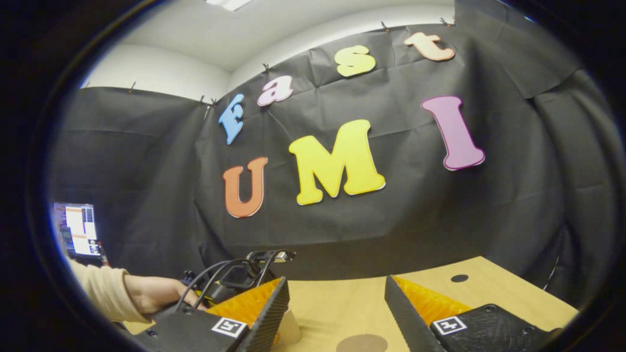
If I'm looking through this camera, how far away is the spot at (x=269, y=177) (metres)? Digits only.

0.899

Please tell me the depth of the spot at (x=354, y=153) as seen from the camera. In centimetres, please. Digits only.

70.4

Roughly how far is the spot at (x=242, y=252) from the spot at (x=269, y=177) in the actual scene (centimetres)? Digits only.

43.9

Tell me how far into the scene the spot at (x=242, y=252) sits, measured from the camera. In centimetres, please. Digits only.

85.8

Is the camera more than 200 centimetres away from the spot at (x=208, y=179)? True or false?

false

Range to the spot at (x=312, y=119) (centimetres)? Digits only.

85.8

